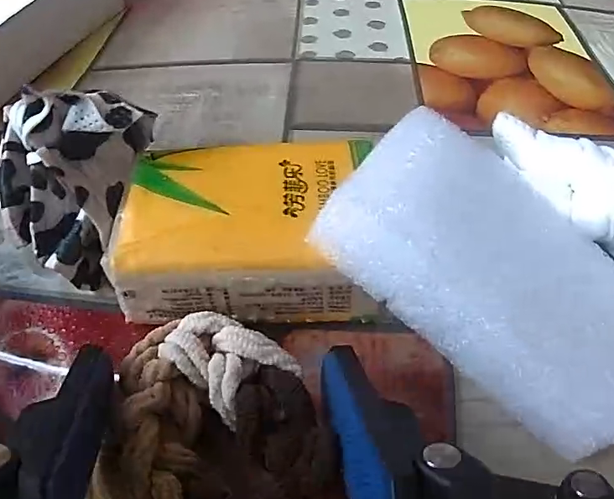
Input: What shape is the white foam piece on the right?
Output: It is a flat rectangular slab.
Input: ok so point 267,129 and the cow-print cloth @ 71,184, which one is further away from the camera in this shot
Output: The farther one is point 267,129.
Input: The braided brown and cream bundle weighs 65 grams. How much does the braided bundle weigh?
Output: The braided bundle weighs 65 grams.
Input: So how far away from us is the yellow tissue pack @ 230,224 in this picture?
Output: The camera is 0.131 m from the yellow tissue pack @ 230,224.
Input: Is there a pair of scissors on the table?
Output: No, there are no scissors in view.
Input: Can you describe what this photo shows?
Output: Several items rest on a surface with a patterned covering that includes pictures of fruit. There is a yellow pack, a black-and-white spotted cloth, a white foam piece and a braided bundle in brown and cream. The two jaws of a gripper are visible at the bottom, on either side of the braided bundle.
